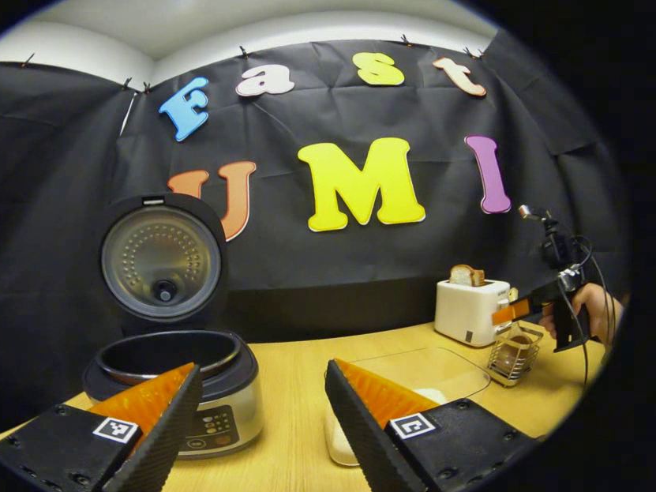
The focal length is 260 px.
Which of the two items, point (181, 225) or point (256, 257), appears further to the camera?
point (256, 257)

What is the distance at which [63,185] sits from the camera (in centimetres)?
46.3

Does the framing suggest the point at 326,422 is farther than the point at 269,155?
No

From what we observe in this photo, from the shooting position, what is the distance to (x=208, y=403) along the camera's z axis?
156 millimetres

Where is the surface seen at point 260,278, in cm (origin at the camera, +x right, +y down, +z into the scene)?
(-18.4, 10.1, 65.8)

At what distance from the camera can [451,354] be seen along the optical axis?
465 millimetres

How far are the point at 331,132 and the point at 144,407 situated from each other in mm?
778

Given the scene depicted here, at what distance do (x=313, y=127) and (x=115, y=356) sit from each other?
79.0 centimetres

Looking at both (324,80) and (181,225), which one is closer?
(181,225)

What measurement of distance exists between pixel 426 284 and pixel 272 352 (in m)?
0.471

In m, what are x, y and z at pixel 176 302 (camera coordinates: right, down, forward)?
(-0.235, 0.100, 0.330)

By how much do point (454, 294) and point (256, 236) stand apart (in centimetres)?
55.9

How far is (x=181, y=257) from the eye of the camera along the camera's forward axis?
0.334 meters

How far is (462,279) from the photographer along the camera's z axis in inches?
22.08

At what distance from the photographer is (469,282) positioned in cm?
53.4

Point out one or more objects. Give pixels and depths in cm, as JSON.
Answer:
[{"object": "rice container", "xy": [425, 369], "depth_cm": 41.9}, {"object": "rice cooker", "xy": [239, 407], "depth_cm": 17.9}]

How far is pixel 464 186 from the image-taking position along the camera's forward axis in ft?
2.096

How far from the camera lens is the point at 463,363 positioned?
1.337 ft
